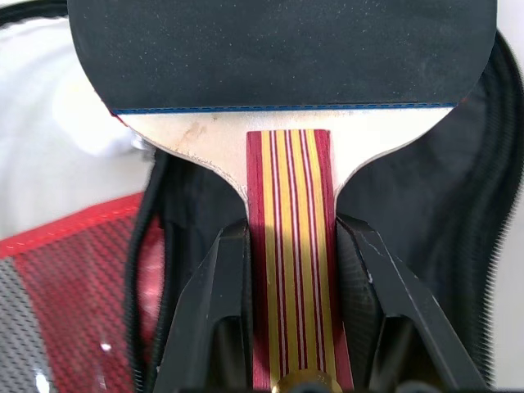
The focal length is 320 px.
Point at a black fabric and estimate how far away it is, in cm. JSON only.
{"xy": [178, 55], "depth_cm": 10.3}
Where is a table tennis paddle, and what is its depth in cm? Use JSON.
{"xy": [345, 81], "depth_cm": 10.5}
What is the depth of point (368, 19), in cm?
10.8
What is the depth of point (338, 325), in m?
0.08
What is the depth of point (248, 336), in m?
0.07
